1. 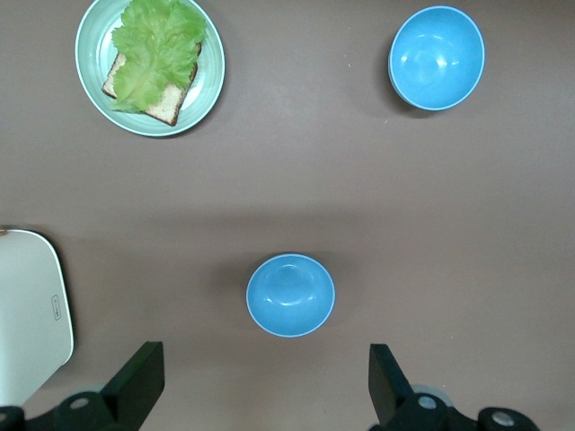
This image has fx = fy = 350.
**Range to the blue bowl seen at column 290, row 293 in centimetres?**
About 57.7 cm from the camera.

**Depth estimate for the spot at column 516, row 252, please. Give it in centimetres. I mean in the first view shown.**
Somewhere near 59.7 cm.

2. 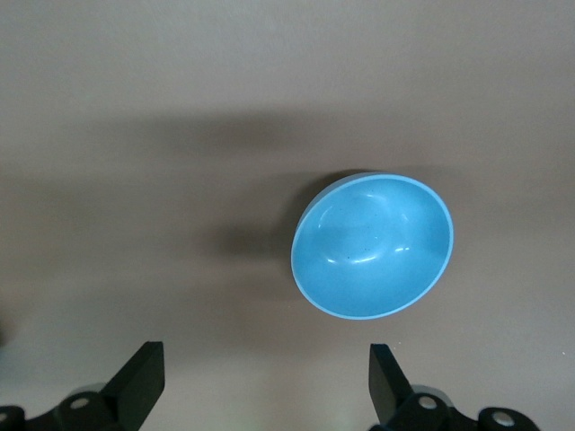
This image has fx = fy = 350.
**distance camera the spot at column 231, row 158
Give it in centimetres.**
Depth: 29.1 cm.

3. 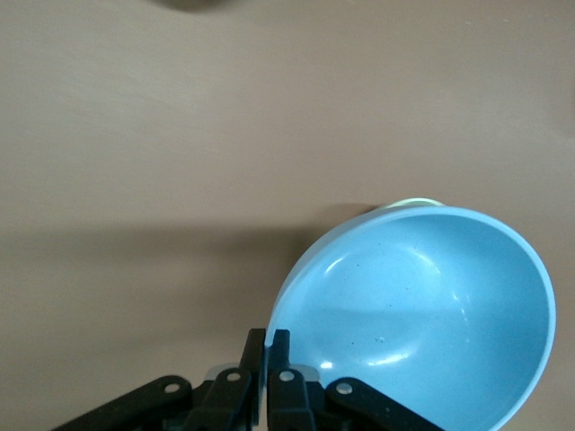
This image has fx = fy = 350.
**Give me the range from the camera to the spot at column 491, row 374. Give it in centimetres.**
Approximately 16.5 cm.

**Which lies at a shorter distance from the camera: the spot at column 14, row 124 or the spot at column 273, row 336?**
The closer one is the spot at column 273, row 336.

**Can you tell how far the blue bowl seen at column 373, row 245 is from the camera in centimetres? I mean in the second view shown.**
Around 33.1 cm.

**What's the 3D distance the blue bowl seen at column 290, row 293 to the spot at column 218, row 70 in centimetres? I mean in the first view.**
Estimated: 36.2 cm.

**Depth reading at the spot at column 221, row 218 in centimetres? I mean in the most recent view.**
Close to 33.1 cm.

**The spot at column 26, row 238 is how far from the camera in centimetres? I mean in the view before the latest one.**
Roughly 30.4 cm.

